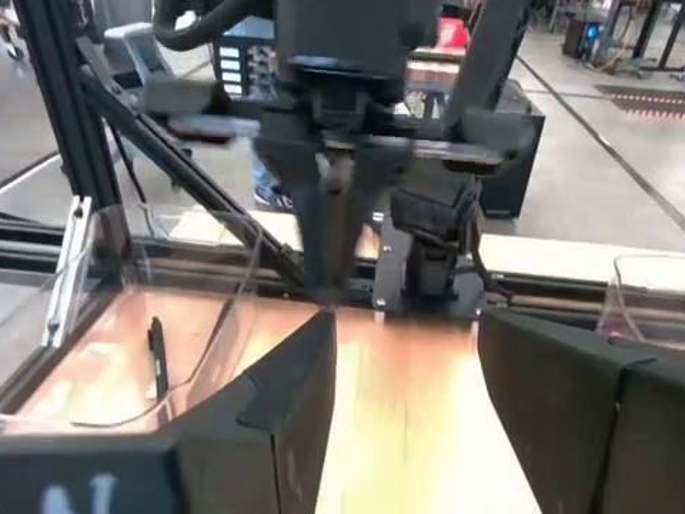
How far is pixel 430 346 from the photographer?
484mm

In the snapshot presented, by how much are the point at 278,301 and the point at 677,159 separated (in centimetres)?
407.5

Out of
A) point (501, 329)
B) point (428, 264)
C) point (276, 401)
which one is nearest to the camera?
point (276, 401)

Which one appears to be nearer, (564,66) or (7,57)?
(7,57)

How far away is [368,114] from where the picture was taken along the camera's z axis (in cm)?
21.7

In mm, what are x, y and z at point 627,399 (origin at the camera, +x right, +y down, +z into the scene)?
(37, 19, 58)

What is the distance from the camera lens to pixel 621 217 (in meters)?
2.632

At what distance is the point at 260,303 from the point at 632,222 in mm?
2738

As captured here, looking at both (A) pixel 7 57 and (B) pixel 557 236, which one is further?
(A) pixel 7 57

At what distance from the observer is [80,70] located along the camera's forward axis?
0.425 meters

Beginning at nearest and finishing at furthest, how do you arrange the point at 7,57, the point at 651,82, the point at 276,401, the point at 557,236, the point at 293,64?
1. the point at 276,401
2. the point at 293,64
3. the point at 557,236
4. the point at 7,57
5. the point at 651,82

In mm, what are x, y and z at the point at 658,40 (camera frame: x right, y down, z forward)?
(3618, -2474, 5010)

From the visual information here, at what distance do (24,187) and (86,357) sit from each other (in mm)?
2432

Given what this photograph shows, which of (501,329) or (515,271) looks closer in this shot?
(501,329)

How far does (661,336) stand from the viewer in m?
0.494

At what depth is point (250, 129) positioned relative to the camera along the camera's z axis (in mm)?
232

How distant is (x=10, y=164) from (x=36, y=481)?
124.51 inches

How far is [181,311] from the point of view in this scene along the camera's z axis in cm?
51.7

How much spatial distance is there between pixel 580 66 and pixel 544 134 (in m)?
2.268

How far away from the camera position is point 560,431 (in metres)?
0.072

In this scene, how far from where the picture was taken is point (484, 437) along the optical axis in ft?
1.291

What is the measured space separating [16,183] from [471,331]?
106.74 inches

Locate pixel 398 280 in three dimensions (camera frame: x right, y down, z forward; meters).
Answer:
(0.066, 0.027, 0.533)
